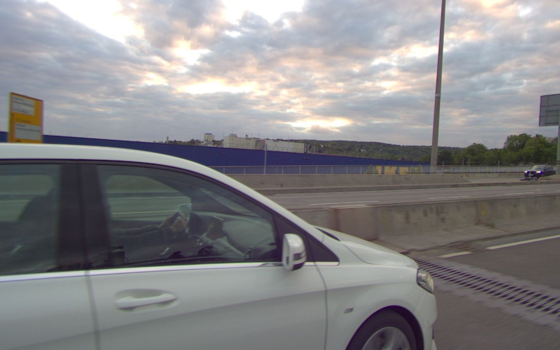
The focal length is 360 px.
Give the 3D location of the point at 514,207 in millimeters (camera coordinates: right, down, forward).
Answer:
(6491, 851, 9818)

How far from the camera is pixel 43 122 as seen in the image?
24.8 metres

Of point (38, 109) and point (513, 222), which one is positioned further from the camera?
point (38, 109)

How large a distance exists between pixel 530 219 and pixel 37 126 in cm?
2785

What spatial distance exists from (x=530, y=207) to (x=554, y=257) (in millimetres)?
4736

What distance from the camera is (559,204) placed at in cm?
1117

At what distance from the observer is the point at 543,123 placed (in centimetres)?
3557

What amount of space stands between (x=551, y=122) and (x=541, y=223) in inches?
1305

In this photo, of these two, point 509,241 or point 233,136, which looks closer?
point 509,241

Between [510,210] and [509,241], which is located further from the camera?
[510,210]

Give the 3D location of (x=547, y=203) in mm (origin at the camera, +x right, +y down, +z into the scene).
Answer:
(8152, 815, 10768)

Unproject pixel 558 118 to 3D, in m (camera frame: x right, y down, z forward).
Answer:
(27.17, -5.30, 34.40)

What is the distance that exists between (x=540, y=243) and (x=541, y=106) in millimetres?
36354

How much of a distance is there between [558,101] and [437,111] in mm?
13527

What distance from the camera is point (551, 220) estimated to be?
9.80 meters

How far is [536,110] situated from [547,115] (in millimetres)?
1143

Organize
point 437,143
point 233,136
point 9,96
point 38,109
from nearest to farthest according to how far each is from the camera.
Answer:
point 9,96, point 38,109, point 437,143, point 233,136

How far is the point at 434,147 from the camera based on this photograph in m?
46.5

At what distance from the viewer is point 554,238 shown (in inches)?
308

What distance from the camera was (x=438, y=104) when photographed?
46.2 metres

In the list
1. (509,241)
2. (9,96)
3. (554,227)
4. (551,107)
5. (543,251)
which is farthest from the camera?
(551,107)

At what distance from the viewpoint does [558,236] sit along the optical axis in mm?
8088

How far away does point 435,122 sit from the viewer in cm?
4641
